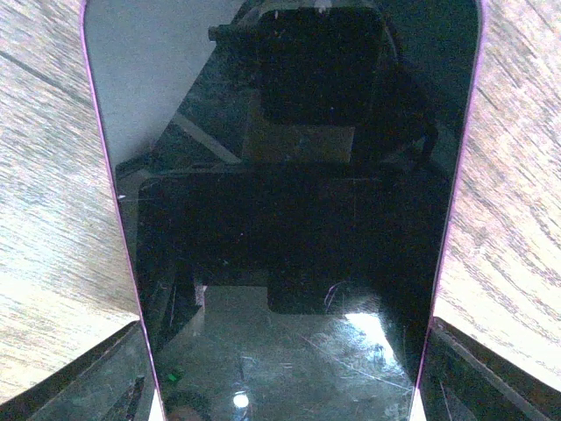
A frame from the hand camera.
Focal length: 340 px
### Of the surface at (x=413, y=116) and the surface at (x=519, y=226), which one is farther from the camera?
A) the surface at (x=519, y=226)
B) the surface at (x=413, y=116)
A) the surface at (x=519, y=226)

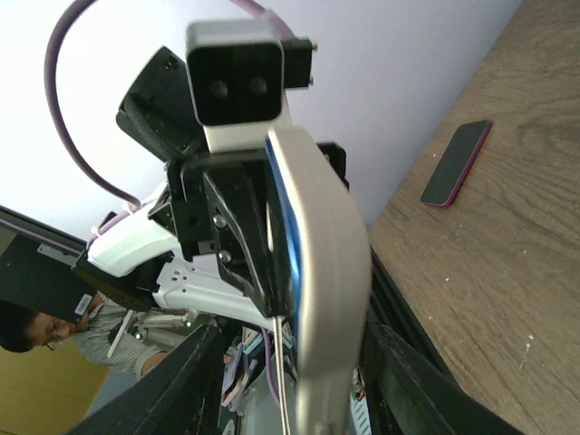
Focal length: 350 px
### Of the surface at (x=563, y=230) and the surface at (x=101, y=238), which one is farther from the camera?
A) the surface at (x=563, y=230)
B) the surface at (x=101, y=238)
B) the surface at (x=101, y=238)

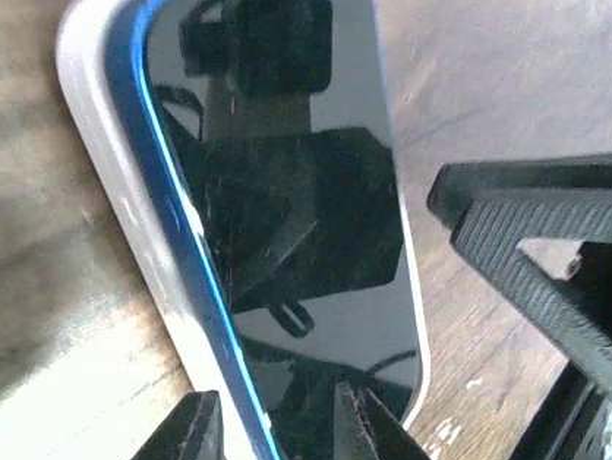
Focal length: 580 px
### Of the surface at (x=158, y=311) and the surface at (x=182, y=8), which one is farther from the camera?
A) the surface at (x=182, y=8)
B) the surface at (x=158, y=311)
B) the surface at (x=158, y=311)

